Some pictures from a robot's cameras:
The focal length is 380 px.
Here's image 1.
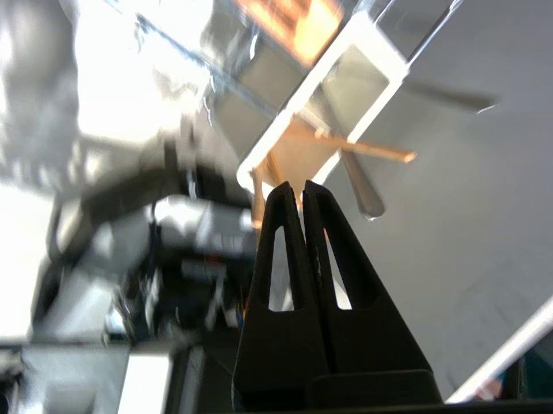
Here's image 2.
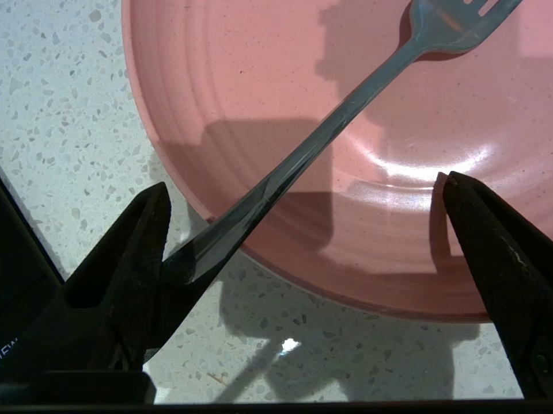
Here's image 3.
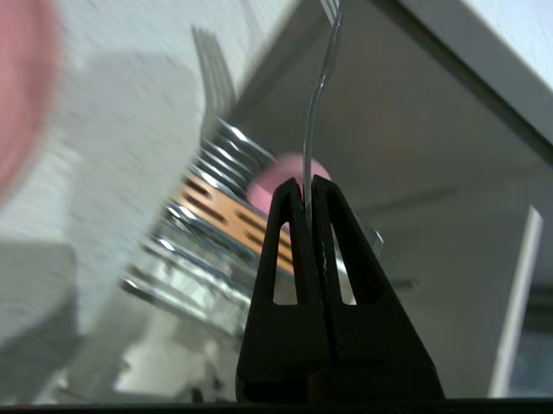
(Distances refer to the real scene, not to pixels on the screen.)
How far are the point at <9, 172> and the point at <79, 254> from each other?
The actual distance between the point at <9, 172> and the point at <79, 254> is close to 1.7 in.
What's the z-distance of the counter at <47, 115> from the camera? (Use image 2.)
The counter at <47, 115> appears at a camera distance of 6.1 in.
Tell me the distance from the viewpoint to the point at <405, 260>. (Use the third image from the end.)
From where the picture was taken, the point at <405, 260> is about 11.8 in away.
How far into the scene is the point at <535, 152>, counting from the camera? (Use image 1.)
The range from the camera to the point at <535, 152> is 10.4 in.
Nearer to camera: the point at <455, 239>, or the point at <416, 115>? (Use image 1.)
In the comparison between the point at <455, 239> and the point at <416, 115>, the closer to the camera is the point at <455, 239>.
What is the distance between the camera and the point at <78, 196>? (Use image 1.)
The point at <78, 196> sits 34.3 in from the camera.
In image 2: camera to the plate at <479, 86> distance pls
The camera sees the plate at <479, 86> at a depth of 4.9 in.
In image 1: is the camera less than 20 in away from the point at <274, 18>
yes
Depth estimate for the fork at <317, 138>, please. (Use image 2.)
The range from the camera to the fork at <317, 138> is 4.8 in.
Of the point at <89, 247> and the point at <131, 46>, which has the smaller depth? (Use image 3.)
Looking at the point at <89, 247> and the point at <131, 46>, what sits nearer the lens is the point at <89, 247>.
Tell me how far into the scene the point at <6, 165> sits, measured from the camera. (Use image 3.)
The point at <6, 165> is at a depth of 5.9 in.
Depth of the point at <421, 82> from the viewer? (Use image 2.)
Looking through the camera, the point at <421, 82> is about 5.0 in away.
